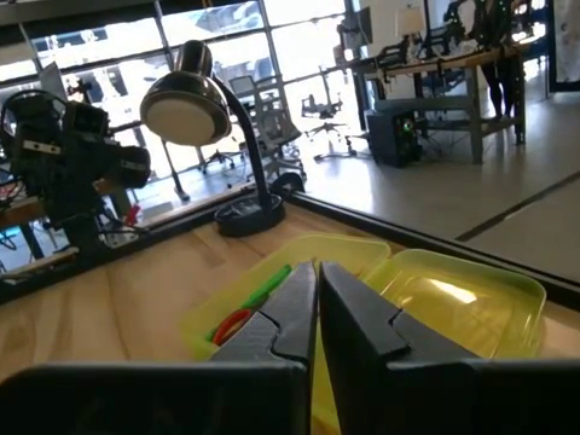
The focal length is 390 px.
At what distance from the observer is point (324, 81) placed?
5120mm

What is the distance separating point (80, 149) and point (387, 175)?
329.5 centimetres

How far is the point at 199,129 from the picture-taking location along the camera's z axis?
557 mm

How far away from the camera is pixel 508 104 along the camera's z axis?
344.5 centimetres

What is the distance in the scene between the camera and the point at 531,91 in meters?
4.662

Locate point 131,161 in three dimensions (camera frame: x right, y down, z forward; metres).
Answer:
(-0.243, -0.086, 0.599)

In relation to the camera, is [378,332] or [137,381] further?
[378,332]

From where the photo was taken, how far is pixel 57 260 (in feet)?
2.325

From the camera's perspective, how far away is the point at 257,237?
0.649 m

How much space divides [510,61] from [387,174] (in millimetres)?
1366

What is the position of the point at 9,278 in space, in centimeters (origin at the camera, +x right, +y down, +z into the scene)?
(-47.0, 10.2, 64.9)

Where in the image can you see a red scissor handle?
(231, 325)

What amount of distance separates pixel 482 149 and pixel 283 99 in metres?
2.519

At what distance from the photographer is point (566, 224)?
211.8cm

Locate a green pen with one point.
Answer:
[264, 290]

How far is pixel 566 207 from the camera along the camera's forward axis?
2.288 m

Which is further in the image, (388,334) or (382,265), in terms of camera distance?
(382,265)

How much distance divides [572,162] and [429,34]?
1642mm
